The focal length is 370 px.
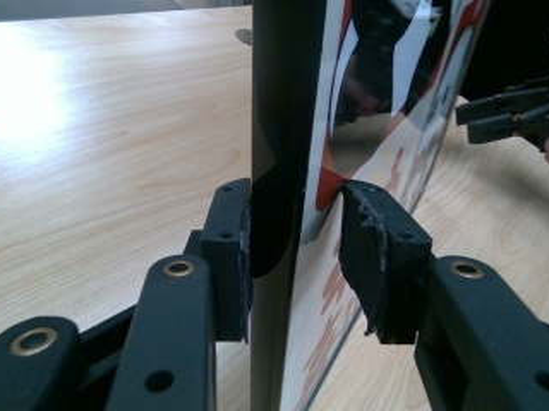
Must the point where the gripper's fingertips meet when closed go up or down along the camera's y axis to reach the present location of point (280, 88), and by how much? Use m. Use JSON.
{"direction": "up", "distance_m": 0.026}

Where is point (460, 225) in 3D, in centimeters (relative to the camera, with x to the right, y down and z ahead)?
(17.8, 1.9, 36.1)

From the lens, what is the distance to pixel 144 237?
243 mm

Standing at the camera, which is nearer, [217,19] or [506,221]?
[506,221]

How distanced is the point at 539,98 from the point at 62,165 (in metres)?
0.45

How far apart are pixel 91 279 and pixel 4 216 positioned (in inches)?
2.75

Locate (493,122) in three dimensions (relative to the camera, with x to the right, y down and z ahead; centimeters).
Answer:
(22.4, -8.5, 38.8)

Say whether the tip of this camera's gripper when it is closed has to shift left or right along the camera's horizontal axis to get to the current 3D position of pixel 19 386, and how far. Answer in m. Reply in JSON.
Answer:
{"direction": "left", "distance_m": 0.040}

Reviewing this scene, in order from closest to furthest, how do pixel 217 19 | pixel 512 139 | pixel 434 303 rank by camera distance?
pixel 434 303, pixel 217 19, pixel 512 139

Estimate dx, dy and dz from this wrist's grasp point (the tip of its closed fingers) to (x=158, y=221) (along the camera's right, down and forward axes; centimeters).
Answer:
(-8.6, 0.9, 14.3)

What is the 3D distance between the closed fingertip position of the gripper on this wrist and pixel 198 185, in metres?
0.19

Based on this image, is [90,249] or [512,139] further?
[512,139]

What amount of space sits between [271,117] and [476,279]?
51mm

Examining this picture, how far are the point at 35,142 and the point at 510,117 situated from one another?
0.43 metres

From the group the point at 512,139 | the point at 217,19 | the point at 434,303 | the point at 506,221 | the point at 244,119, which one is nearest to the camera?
the point at 434,303

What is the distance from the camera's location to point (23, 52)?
12.86 inches

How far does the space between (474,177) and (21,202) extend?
0.44 meters

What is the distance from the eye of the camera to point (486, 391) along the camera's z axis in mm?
53

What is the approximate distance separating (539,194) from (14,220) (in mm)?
525

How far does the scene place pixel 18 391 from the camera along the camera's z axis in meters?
0.05

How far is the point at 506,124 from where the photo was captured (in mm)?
386

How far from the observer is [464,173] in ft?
1.40

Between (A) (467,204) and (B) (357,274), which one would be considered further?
(A) (467,204)

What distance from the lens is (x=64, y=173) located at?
255 mm

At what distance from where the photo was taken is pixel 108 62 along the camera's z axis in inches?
14.04

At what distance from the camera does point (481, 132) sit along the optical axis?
0.39 metres

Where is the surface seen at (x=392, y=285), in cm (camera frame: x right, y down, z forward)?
(2.5, 1.7, 8.0)
